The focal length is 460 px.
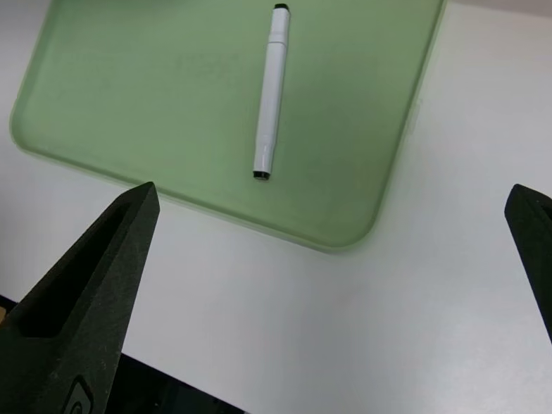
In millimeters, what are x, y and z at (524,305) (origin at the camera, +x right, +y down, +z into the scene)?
(178, 70, 317)

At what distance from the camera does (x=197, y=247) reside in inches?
15.71

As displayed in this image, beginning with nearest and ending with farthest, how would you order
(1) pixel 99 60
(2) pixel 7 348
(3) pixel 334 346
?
(2) pixel 7 348
(3) pixel 334 346
(1) pixel 99 60

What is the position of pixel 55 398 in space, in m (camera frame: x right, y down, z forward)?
(-0.034, 0.029, 0.070)

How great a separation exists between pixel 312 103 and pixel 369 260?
14.0 centimetres

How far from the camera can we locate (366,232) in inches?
14.01

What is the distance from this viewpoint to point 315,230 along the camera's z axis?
0.369 metres

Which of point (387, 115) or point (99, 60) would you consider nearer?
point (387, 115)

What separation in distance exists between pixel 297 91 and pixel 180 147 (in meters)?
0.116

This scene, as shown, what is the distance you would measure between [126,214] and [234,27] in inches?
13.85

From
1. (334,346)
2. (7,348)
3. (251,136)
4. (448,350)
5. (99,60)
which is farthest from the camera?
(99,60)

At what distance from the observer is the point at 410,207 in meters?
0.351

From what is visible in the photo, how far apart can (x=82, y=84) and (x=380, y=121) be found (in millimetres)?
297

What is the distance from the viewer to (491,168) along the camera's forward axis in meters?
0.338

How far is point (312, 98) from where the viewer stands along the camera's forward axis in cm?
38.6

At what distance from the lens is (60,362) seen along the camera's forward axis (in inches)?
2.80

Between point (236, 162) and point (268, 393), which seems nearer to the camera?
point (268, 393)

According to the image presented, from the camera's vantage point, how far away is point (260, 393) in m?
0.363

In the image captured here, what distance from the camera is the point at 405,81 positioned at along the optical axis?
36.6 centimetres

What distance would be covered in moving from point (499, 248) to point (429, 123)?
0.110 meters

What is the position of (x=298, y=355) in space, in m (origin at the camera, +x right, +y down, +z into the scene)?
(0.018, 0.118, 0.359)

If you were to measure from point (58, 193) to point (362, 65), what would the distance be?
0.311 meters
